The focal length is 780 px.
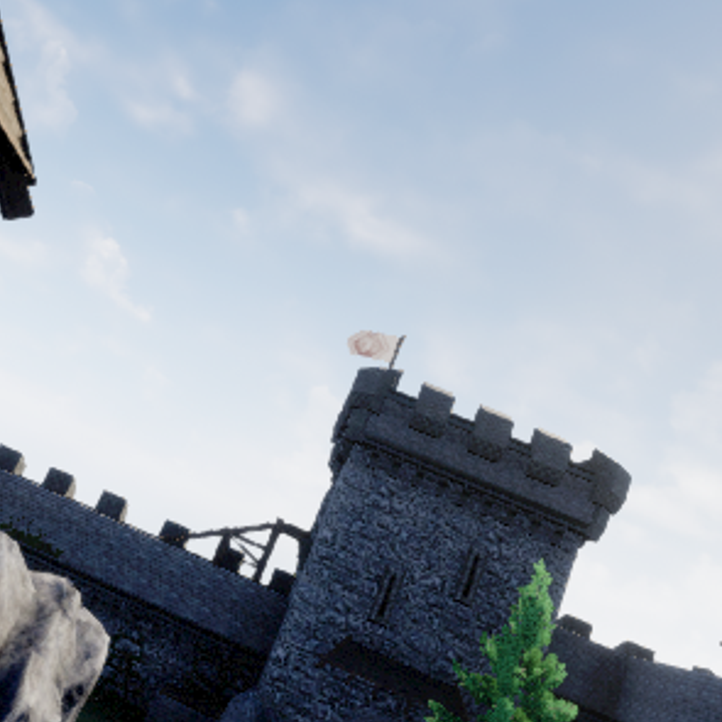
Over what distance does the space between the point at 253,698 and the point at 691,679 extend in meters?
15.8

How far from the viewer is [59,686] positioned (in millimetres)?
8758

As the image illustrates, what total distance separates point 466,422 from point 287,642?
1153 cm

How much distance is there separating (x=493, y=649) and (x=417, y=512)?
9.18m

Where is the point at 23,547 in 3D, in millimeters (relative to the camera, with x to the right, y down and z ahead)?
(-15207, 8322, 33558)

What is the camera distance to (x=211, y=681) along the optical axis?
1325 inches

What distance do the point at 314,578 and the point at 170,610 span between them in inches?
276

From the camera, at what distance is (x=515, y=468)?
1318 inches

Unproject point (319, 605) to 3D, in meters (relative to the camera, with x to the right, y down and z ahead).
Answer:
(-1.86, 9.76, 31.59)

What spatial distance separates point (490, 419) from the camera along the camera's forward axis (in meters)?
33.4

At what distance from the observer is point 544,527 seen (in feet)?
110

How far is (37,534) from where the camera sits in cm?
3378

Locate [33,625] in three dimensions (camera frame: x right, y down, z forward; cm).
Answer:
(-390, 312, 889)

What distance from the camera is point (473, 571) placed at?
107ft

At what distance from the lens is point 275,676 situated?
30.7m

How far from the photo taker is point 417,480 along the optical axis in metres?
33.2

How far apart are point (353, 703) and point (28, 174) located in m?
27.9

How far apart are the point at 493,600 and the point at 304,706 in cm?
851
